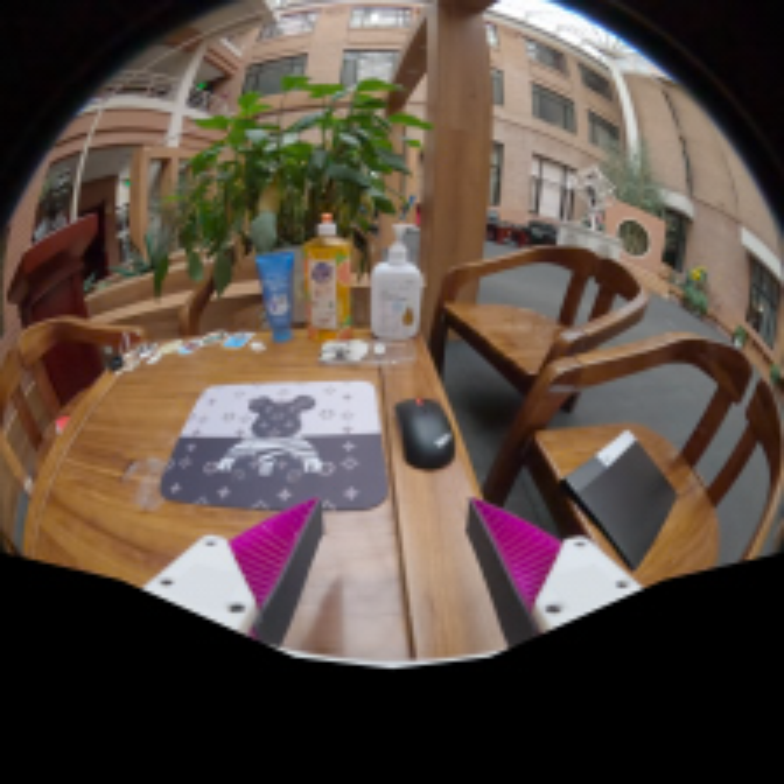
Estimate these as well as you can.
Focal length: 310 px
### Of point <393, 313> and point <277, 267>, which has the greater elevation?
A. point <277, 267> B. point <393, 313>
A. point <277, 267>

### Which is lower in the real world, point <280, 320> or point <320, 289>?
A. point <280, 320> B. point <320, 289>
A. point <280, 320>

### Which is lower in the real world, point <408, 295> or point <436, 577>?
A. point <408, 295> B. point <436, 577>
B. point <436, 577>

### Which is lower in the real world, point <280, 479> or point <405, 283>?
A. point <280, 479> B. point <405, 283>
A. point <280, 479>

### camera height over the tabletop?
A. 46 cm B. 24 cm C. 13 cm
B. 24 cm

